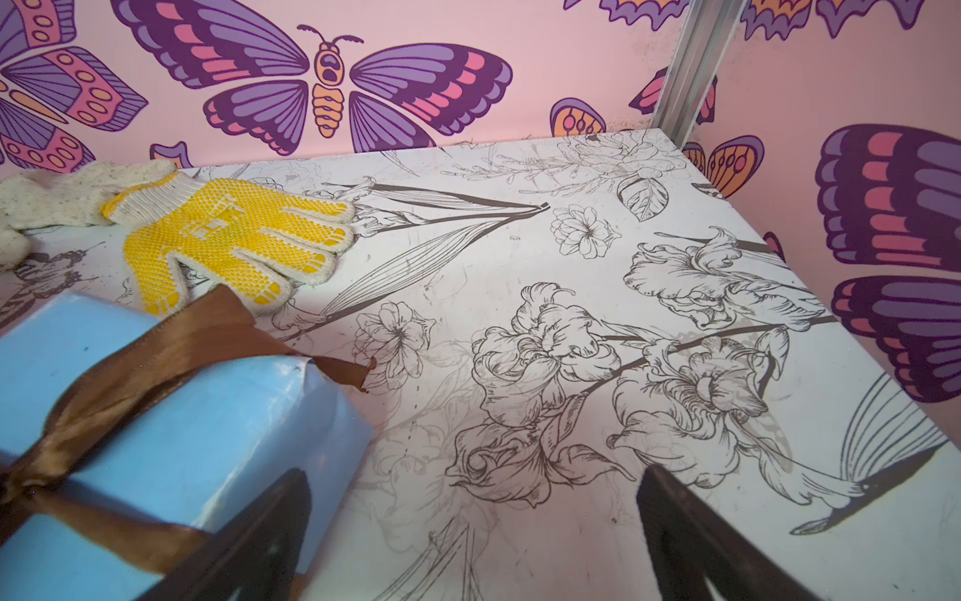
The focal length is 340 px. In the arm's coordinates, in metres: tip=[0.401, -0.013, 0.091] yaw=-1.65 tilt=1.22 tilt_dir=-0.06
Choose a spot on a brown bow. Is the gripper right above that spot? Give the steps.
Brown bow: pixel (156, 349)
Where the gripper would land: (480, 545)
Gap right in the image ≈ -0.111 m
Gap up in the image ≈ 0.038 m
Image right, in the arm's axes = (cos(yaw), sin(yaw)) = (cos(-1.65), sin(-1.65)) = (-0.079, -0.997)
Image up, in the arm's axes = (-sin(yaw), cos(yaw)) = (0.997, -0.079)
Move = gap right · image right + gap up · image up = -0.111 · (-0.079, -0.997) + 0.038 · (0.997, -0.079) = (0.047, 0.108) m
Target = tip + move = (0.401, -0.013) + (0.047, 0.108) = (0.448, 0.095) m
Distance to move = √(0.047² + 0.108²) = 0.118 m
Lined up (within 0.02 m)? 0.118 ≥ 0.02, so no
